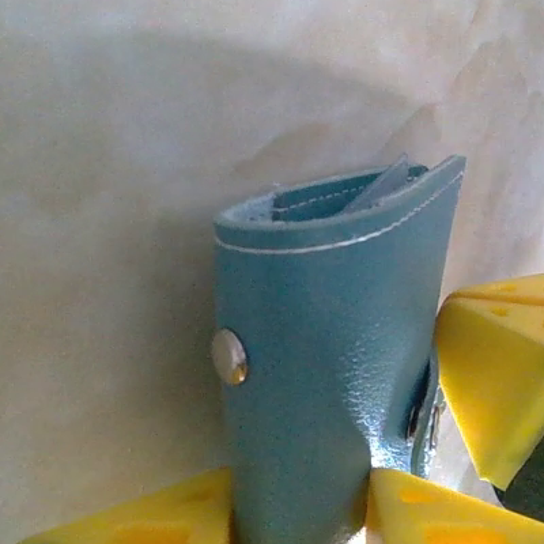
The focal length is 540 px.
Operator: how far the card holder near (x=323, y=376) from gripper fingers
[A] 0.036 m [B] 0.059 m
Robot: [A]
